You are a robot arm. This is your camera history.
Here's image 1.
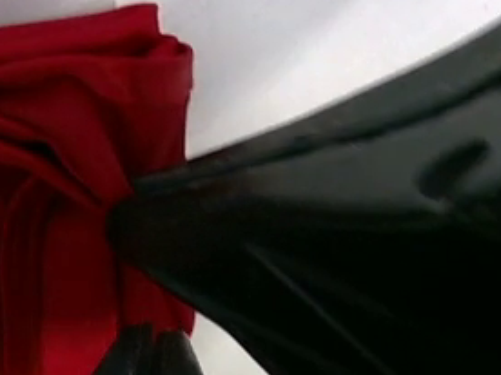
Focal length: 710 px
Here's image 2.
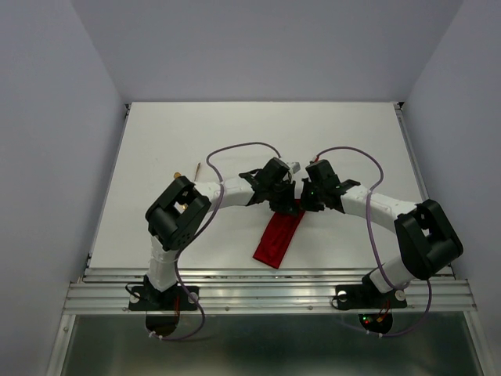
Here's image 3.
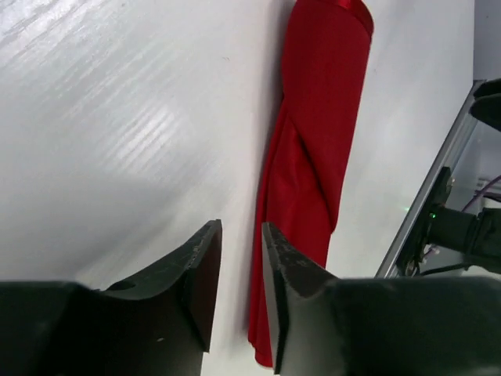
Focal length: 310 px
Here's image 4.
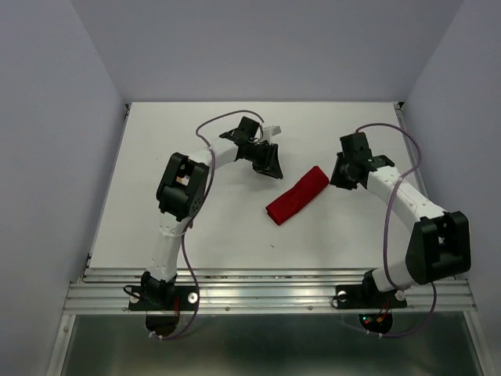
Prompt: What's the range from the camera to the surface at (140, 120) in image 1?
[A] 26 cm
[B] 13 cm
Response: B

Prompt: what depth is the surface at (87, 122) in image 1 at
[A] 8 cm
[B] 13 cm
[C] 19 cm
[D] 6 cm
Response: B

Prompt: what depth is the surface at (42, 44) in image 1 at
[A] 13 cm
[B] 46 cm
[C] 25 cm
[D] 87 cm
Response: A

